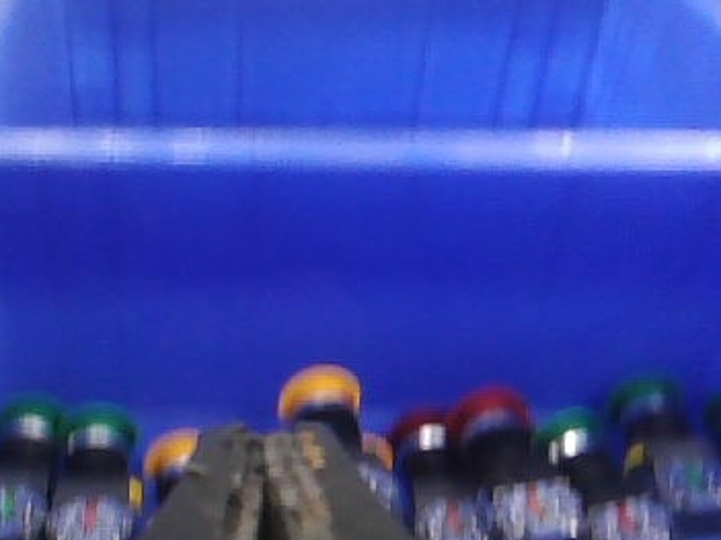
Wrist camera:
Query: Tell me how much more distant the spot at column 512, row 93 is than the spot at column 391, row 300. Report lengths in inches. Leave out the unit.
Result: 11.9
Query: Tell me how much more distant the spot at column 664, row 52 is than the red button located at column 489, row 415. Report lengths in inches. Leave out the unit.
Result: 8.3
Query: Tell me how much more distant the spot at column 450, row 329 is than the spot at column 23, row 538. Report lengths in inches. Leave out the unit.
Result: 3.3
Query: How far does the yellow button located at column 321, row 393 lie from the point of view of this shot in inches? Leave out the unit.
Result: 17.9
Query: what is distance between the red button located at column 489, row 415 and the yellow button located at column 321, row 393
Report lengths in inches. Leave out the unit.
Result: 3.0
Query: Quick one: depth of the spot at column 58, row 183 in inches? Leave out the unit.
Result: 16.6
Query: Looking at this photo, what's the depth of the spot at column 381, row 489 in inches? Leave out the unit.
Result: 17.0
